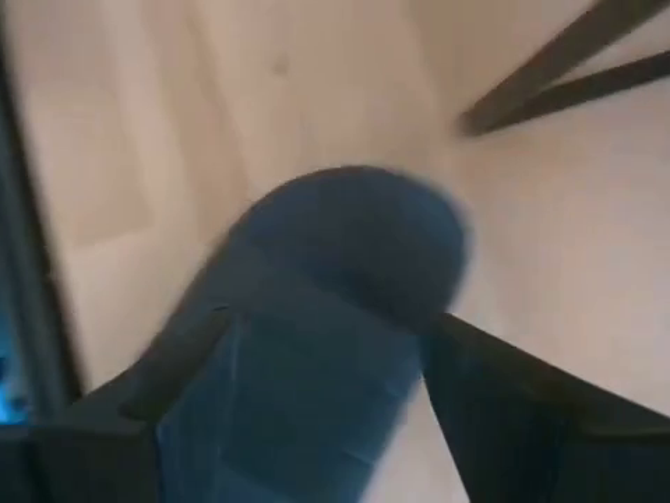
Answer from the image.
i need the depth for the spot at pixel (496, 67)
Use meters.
Looks like 0.217 meters.

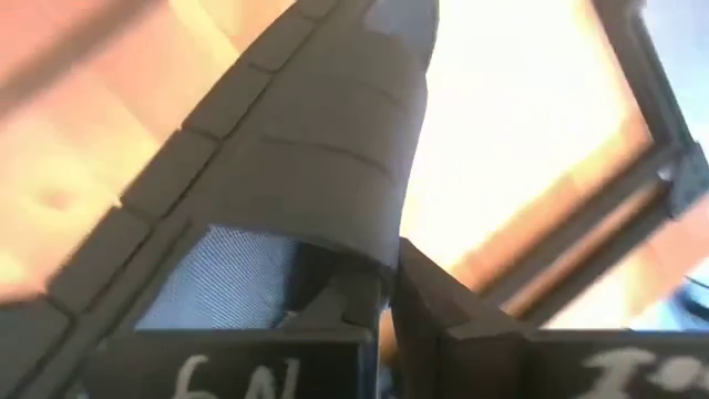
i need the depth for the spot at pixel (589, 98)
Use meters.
Looks like 0.363 meters.

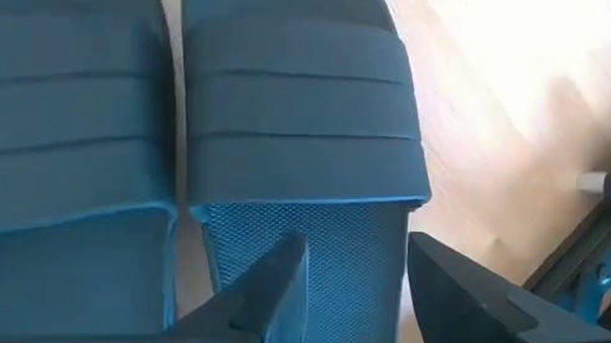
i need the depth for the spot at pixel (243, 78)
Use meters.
Looks like 0.141 meters.

